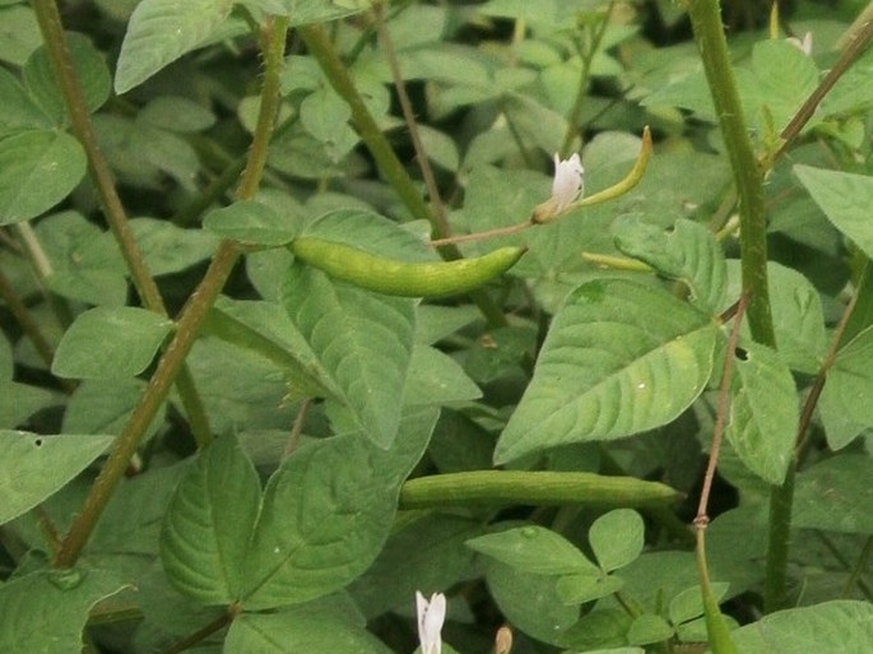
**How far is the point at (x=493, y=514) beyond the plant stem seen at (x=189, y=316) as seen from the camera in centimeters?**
8

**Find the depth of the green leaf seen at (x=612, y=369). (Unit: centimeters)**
44

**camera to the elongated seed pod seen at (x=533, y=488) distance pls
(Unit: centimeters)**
52

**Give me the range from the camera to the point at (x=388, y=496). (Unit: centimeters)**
47

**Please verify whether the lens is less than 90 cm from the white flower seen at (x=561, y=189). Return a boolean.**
true

